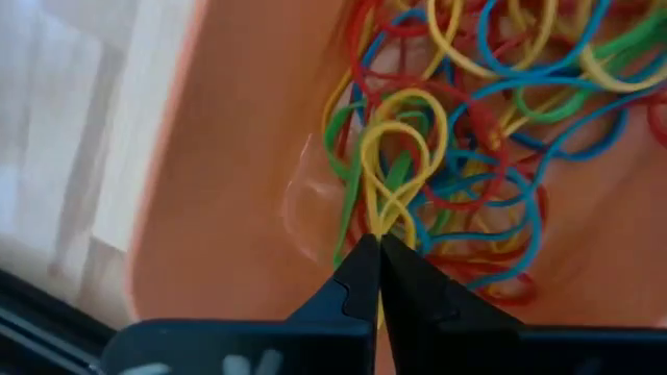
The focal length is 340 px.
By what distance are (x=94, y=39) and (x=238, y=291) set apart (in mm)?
134

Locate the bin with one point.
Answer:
(240, 156)

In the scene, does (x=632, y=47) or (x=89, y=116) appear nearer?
(x=632, y=47)

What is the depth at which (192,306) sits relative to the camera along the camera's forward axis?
0.106 metres

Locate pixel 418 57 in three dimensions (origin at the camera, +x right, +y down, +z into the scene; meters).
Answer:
(0.031, -0.050, 0.126)

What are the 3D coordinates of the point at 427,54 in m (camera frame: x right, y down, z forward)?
(0.034, -0.050, 0.124)

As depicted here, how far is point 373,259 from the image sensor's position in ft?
0.279

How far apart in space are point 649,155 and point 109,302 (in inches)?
10.60

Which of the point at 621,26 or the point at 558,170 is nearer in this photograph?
the point at 621,26

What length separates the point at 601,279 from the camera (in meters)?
0.119

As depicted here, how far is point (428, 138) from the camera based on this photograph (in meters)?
0.123

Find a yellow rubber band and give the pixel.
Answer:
(385, 208)

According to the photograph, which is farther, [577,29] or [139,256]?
[577,29]

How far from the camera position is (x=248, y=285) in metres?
0.126

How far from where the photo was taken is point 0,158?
0.596 feet

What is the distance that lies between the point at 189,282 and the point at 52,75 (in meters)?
0.136

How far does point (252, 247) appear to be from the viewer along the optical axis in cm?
13.5

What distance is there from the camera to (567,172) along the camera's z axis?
0.127m
